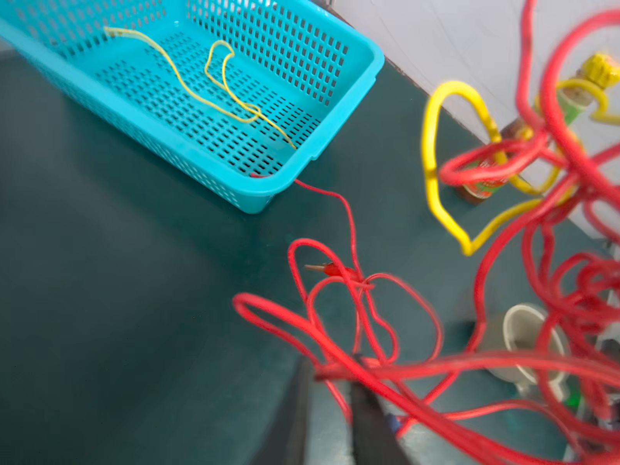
In terms of distance to the camera, between the spot at (310, 440) and the spot at (237, 147) the larger belongs to the spot at (237, 147).
In camera coordinates, the spot at (395, 324) has a depth of 0.273 m.
The estimated depth of the spot at (123, 317) from the camera is 0.235 m.
